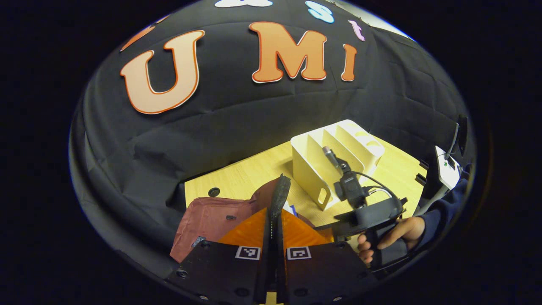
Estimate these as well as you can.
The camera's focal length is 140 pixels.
From the viewpoint of this photo, the spot at pixel x=319, y=85 is 53 cm away.
From the viewpoint, the spot at pixel x=342, y=142 is farther than the spot at pixel x=194, y=224 by approximately 22 cm.
The distance separating the spot at pixel x=194, y=224 and the spot at pixel x=342, y=142 is roughly 64 cm.
The spot at pixel x=244, y=190 is at a depth of 54 cm.
The spot at pixel x=334, y=63 lies at a distance from the spot at pixel x=319, y=85 of about 18 cm.
The picture puts the spot at pixel x=334, y=63 at a depth of 46 cm.
The distance between the camera and the spot at pixel x=376, y=168 comes out to 48 cm.
